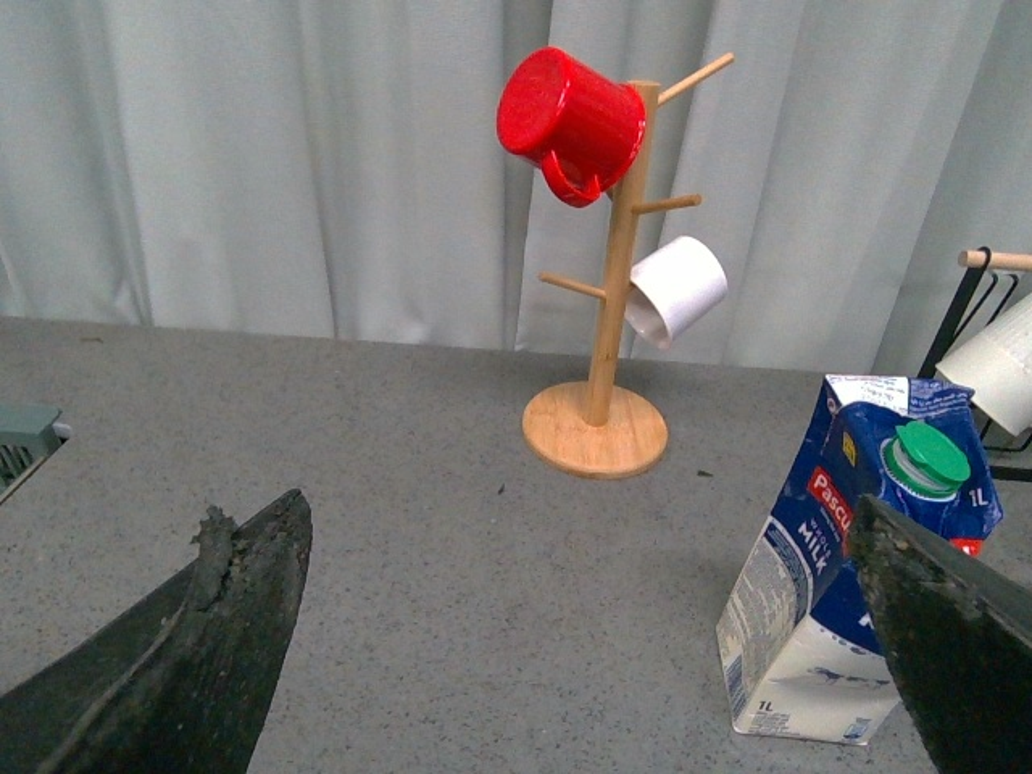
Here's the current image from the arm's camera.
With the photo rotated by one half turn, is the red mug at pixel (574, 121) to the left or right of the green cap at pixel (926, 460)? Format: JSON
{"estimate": "right"}

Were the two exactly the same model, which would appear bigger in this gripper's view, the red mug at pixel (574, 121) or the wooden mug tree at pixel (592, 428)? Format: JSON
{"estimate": "the red mug"}

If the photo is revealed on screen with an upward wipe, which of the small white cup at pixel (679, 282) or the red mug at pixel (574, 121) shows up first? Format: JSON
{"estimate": "the small white cup"}

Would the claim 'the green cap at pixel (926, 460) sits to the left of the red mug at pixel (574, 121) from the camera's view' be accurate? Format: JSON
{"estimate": "no"}

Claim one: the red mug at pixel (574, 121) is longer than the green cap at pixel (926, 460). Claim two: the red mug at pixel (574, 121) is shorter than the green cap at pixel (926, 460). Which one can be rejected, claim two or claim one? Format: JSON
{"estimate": "claim two"}

